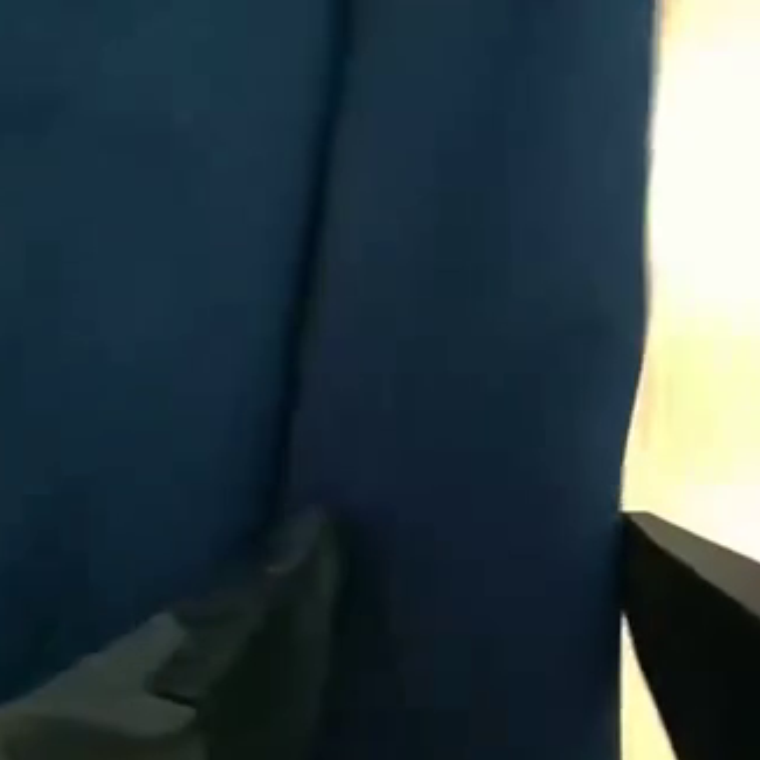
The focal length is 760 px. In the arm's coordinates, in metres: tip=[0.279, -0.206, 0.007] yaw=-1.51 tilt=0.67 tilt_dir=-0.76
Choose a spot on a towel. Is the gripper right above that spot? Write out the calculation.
Towel: pixel (479, 467)
Going straight down, the gripper lands at: (472, 562)
Offset right in the picture ≈ 0.000 m
Offset up in the picture ≈ 0.014 m
Picture right, in the arm's axes = (cos(yaw), sin(yaw)) = (cos(-1.51), sin(-1.51)) = (0.061, -0.998)
Picture up, in the arm's axes = (-sin(yaw), cos(yaw)) = (0.998, 0.061)
Move = offset right · picture right + offset up · picture up = 0.000 · (0.061, -0.998) + 0.014 · (0.998, 0.061) = (0.014, 0.001) m
New position = tip + move = (0.279, -0.206) + (0.014, 0.001) = (0.293, -0.205) m
Distance to move = √(0.014² + 0.001²) = 0.014 m
Lined up (within 0.02 m)? 0.014 < 0.02, so yes
